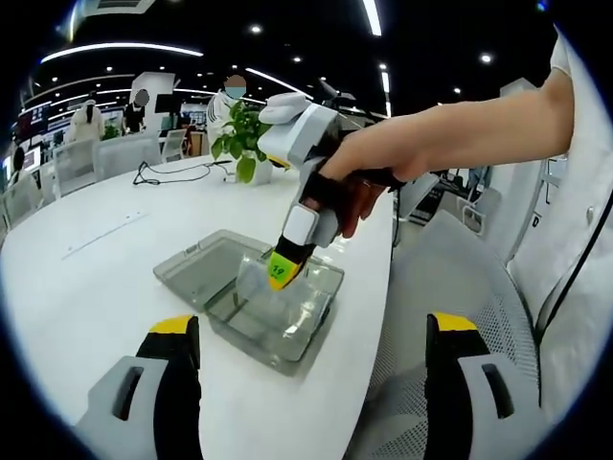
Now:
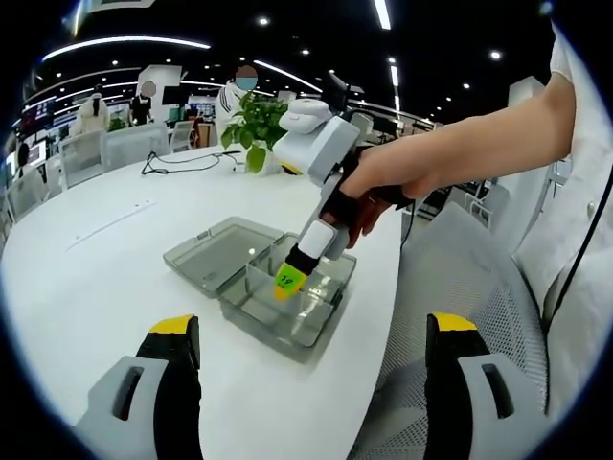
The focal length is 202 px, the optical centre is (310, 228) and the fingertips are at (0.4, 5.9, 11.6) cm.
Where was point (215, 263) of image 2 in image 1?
[205, 277]
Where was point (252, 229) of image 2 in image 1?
[240, 242]
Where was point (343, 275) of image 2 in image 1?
[331, 288]
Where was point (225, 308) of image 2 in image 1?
[213, 322]
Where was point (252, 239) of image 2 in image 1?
[240, 252]
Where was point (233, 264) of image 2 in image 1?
[221, 278]
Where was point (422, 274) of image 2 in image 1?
[413, 283]
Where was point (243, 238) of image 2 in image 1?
[232, 251]
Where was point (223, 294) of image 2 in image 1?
[211, 310]
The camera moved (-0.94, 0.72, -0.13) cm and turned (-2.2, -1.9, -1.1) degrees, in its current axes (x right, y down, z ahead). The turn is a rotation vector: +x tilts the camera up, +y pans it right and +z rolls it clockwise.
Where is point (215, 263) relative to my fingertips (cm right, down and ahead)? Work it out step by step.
Same point in image 1: (205, 277)
Lens distortion: too large to triangulate
Depth ~ 25.4 cm
Right of the camera ~ -13.0 cm
Down from the camera ~ 4.7 cm
Offset = (right, down, depth) - fingertips = (-13.0, 4.7, 25.4) - (0.4, 5.9, 11.6) = (-13.4, -1.2, 13.8) cm
Between the fingers? no
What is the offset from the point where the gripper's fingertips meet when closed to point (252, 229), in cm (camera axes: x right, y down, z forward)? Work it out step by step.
Same point in image 1: (240, 242)
Lens distortion: small
Without the rotation = (240, 242) rotated by (2.2, 1.9, 1.1) degrees = (247, 233)
Parallax in x = 247 - 252 = -5 px, too small to triangulate
Depth ~ 34.1 cm
Right of the camera ~ -10.1 cm
Down from the camera ~ 0.1 cm
Offset = (right, down, depth) - fingertips = (-10.1, 0.1, 34.1) - (0.4, 5.9, 11.6) = (-10.5, -5.8, 22.5) cm
Between the fingers? no
